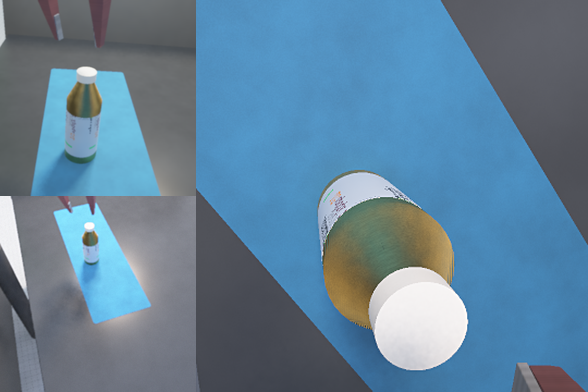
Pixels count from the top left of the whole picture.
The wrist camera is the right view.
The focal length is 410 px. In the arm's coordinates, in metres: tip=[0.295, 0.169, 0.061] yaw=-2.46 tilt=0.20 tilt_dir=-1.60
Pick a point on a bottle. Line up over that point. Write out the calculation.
Bottle: at (391, 254)
Where the gripper would land: (333, 253)
Gap right in the picture ≈ 0.020 m
Gap up in the picture ≈ 0.007 m
Picture right, in the arm's axes = (cos(yaw), sin(yaw)) = (cos(-2.46), sin(-2.46)) = (-0.777, -0.630)
Picture up, in the arm's axes = (-sin(yaw), cos(yaw)) = (0.630, -0.777)
Move = gap right × picture right + gap up × picture up = 0.020 × (-0.777, -0.630) + 0.007 × (0.630, -0.777) = (-0.011, -0.018) m
Goal = tip + move = (0.295, 0.169) + (-0.011, -0.018) = (0.284, 0.151) m
Distance to move = √((-0.011)² + (-0.018)²) = 0.021 m
Already lined up (within 0.02 m)? 0.021 ≥ 0.02, so no
